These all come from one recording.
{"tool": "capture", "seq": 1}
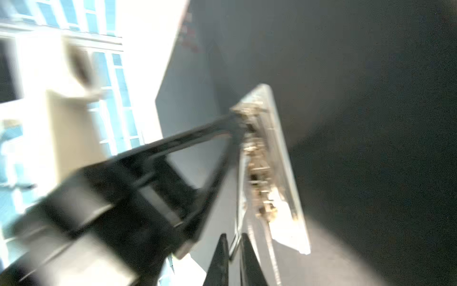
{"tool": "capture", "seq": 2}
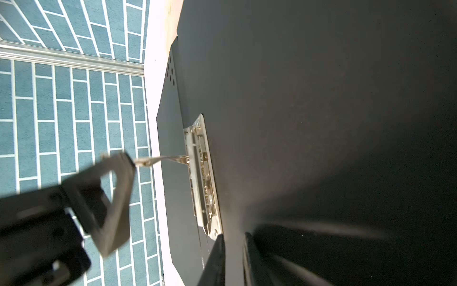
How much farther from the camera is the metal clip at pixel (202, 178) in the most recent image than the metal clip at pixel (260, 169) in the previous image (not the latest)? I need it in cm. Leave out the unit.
2.2
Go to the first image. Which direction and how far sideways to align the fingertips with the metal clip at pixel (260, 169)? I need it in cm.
right: 2.2
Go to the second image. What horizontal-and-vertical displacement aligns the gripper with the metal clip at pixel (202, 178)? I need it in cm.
left: 2.4 / up: 0.3
